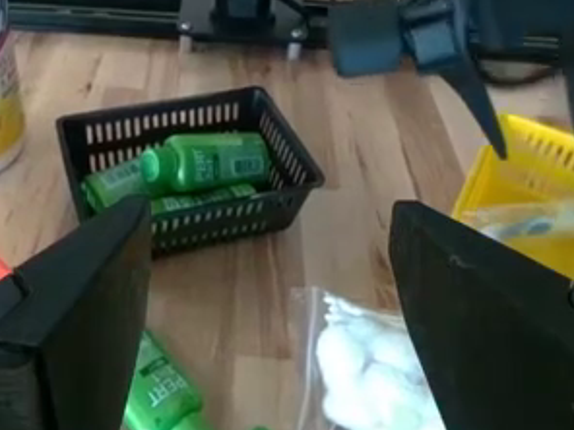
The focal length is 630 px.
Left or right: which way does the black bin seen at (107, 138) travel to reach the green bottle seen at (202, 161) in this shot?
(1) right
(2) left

1

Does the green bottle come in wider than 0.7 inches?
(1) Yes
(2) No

1

